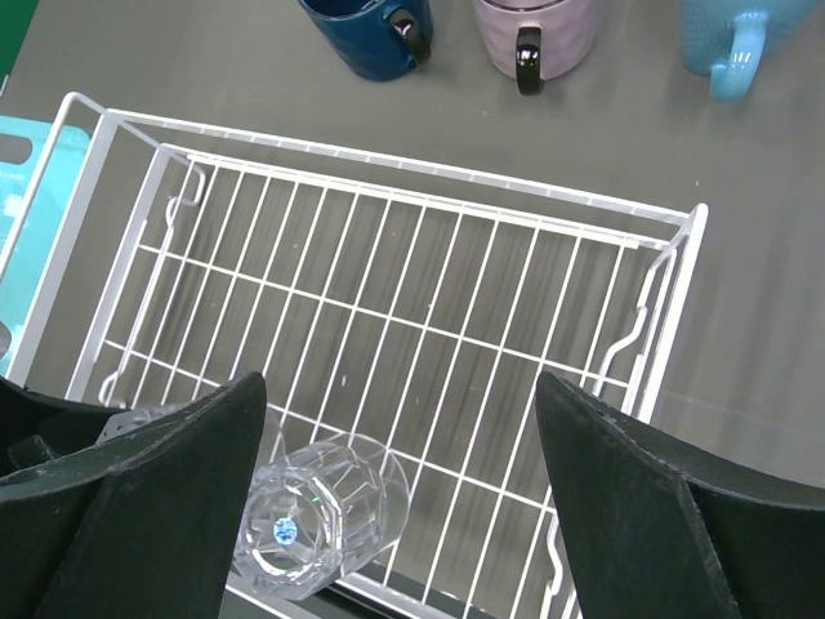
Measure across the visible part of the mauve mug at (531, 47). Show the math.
Real size ≈ 7.6 cm
Opposite edges: (486, 47), (591, 47)
Size in the image = 591 - 486 = 105 px
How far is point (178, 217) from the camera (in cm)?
46.7
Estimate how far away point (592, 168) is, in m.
0.367
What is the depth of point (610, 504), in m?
0.096
